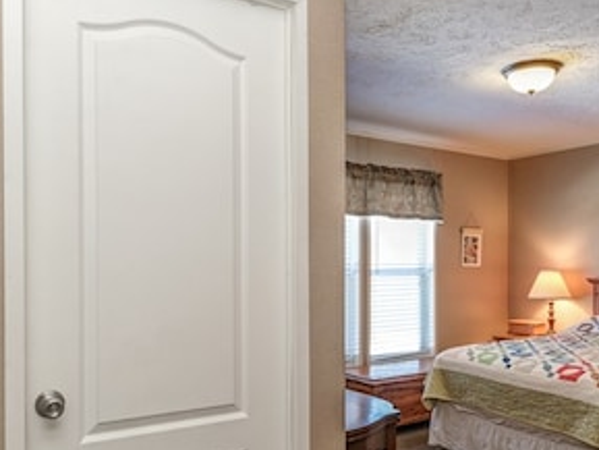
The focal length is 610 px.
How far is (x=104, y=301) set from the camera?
1563 mm

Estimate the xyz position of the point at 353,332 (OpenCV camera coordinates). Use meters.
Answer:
(0.47, 0.93, 5.10)

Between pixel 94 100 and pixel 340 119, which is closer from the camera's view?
pixel 94 100

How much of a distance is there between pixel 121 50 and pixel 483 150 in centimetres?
480

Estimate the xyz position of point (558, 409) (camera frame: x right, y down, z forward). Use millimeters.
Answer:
(1441, 1026, 3226)

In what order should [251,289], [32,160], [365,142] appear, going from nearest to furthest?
[32,160] → [251,289] → [365,142]

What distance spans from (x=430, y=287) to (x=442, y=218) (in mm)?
637

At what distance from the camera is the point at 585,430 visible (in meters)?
3.03

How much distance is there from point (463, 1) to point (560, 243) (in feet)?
11.7

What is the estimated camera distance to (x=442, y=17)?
289 centimetres

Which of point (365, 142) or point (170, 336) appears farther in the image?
point (365, 142)

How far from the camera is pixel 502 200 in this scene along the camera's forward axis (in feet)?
20.0

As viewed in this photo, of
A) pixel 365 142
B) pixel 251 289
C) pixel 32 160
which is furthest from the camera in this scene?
pixel 365 142

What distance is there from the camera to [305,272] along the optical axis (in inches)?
71.5

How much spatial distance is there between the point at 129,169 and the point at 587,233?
4.87 meters

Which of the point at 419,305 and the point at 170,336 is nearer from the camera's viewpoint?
the point at 170,336

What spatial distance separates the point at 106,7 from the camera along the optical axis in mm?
1621

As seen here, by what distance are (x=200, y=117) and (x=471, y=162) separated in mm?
4607

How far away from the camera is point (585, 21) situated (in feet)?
9.51

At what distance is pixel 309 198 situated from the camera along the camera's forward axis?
72.8 inches

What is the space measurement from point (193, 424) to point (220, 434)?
3.4 inches

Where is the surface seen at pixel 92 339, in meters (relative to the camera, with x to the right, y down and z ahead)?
(-0.52, 0.29, 1.54)

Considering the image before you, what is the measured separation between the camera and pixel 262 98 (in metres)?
1.83
